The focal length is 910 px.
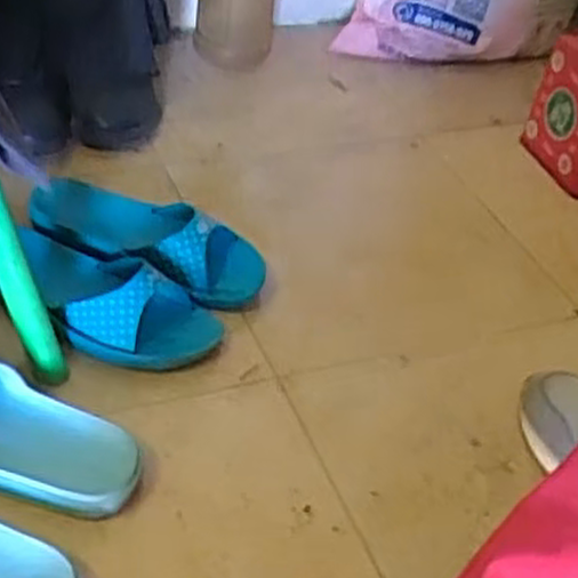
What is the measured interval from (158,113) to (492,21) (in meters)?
0.459

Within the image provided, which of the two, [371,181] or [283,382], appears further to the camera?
[371,181]

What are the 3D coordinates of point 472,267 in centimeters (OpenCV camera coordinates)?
(17.2, -2.0, 87.1)

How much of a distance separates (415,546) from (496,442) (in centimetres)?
12.5

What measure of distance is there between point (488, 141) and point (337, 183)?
0.213 metres

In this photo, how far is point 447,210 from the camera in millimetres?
929

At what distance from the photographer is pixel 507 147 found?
1.047 meters

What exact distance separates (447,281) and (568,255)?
0.129m

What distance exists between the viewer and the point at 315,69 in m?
1.071

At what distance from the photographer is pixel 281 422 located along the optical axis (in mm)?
683

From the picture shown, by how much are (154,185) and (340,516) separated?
39.9 cm

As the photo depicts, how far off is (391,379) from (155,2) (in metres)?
0.501

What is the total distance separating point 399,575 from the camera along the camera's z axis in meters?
0.612

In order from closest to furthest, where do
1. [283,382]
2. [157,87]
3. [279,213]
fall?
1. [283,382]
2. [279,213]
3. [157,87]

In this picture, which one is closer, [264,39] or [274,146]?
[274,146]

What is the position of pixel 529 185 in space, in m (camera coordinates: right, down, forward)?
(0.252, -0.109, 0.977)

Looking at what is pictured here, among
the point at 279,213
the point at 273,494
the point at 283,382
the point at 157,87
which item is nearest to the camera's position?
the point at 273,494

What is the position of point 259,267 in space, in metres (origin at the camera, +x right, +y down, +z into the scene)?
(-0.026, -0.018, 0.795)

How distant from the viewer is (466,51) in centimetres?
116.0

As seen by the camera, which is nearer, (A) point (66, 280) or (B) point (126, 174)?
(A) point (66, 280)

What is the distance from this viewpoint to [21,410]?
0.613 meters

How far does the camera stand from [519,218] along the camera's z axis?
93.5 cm

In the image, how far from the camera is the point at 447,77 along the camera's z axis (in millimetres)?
1128
